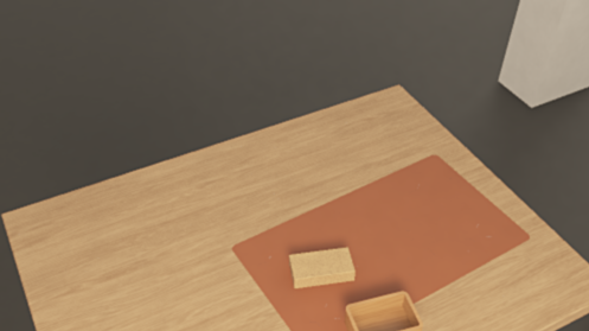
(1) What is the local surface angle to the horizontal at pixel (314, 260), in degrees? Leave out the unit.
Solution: 0
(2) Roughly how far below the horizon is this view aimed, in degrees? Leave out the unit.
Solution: 43
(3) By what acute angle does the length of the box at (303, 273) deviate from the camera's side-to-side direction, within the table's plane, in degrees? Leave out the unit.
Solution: 10
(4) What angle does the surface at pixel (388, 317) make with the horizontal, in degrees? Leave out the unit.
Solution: 0
